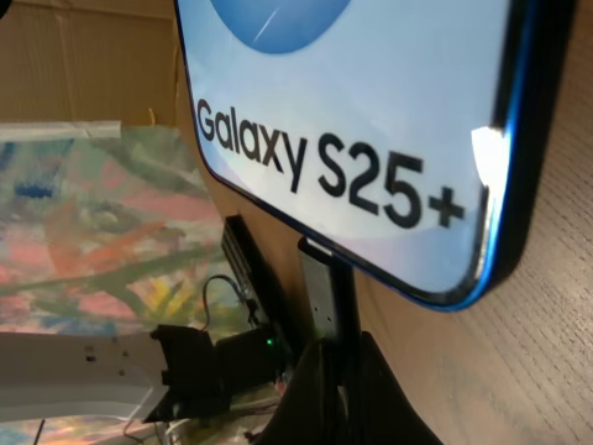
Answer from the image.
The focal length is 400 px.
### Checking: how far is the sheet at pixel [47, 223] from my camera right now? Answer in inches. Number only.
35.6

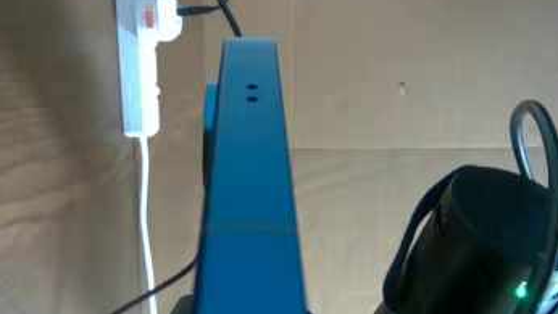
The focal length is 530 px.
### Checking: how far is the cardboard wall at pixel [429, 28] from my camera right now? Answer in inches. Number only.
37.0

